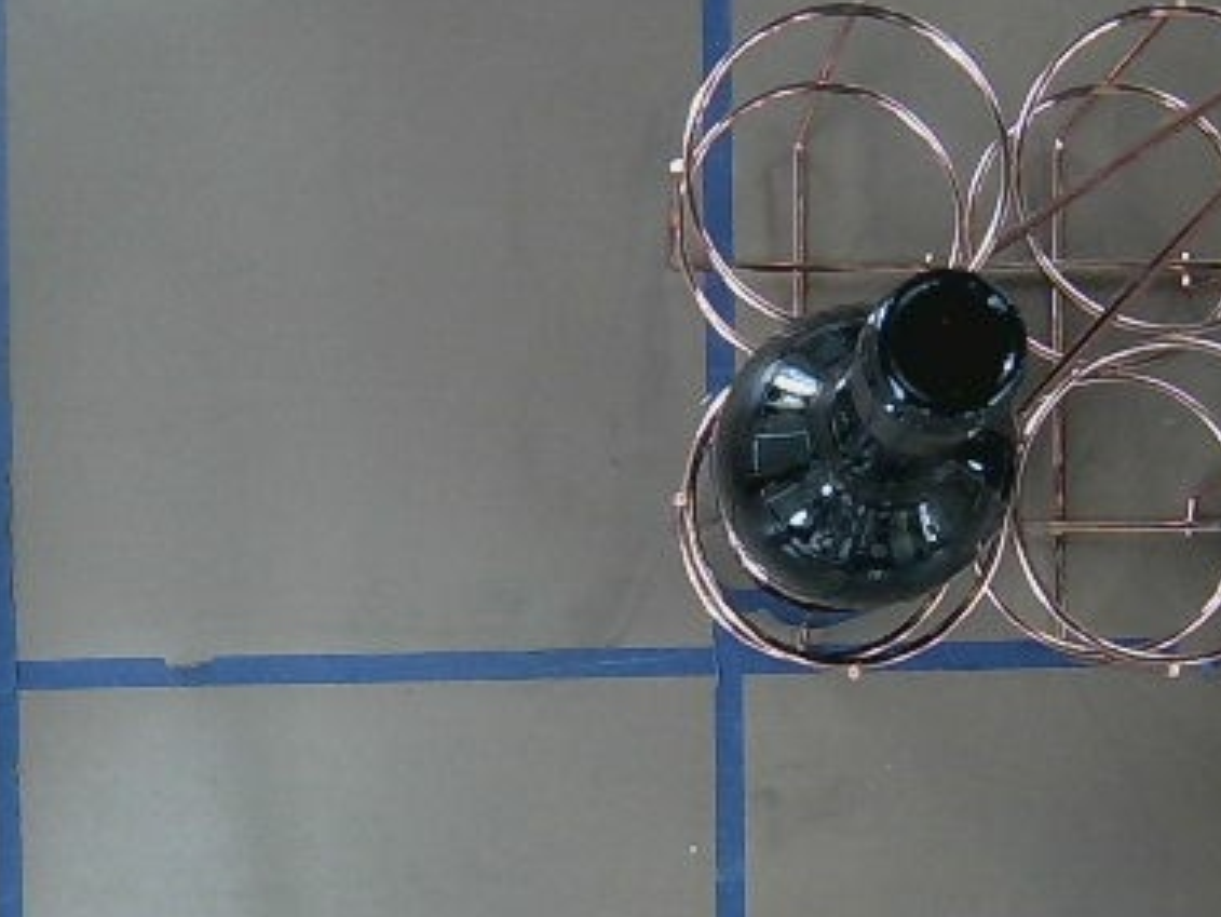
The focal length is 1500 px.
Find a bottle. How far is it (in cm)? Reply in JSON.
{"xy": [866, 426], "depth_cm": 28.5}
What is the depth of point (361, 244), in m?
0.502
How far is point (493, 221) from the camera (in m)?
0.502
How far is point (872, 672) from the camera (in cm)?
50.9
